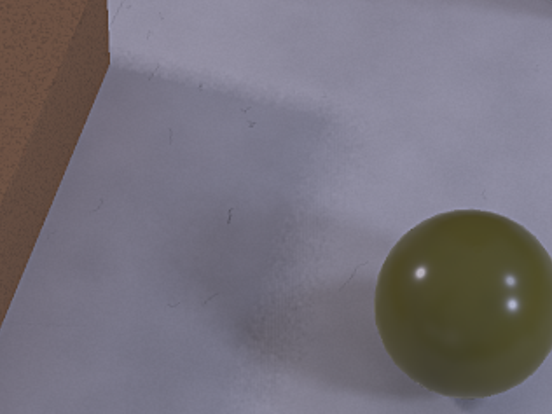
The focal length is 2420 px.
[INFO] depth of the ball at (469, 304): 27 inches
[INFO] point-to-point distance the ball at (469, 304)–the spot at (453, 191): 4 inches
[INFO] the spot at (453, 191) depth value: 31 inches
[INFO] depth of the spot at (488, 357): 28 inches
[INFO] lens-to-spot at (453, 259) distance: 28 inches
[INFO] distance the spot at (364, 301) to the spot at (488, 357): 3 inches
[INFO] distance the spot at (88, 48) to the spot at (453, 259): 6 inches
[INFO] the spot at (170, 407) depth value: 29 inches
